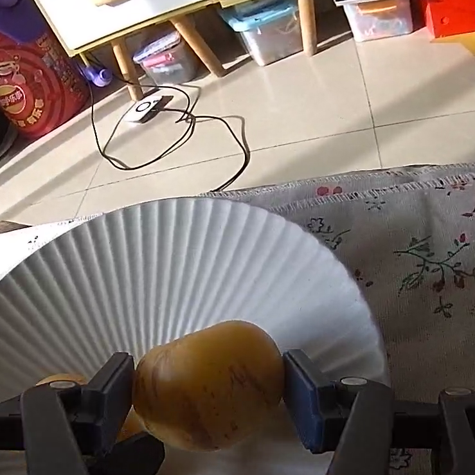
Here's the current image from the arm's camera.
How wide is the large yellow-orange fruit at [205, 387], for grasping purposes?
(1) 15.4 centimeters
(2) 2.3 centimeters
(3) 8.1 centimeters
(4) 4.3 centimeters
(4)
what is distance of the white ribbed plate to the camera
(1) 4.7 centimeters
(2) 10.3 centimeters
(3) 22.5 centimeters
(3)
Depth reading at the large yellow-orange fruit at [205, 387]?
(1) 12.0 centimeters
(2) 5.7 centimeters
(1)
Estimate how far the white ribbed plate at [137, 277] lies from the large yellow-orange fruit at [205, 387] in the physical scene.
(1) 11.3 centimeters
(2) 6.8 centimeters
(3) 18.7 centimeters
(1)
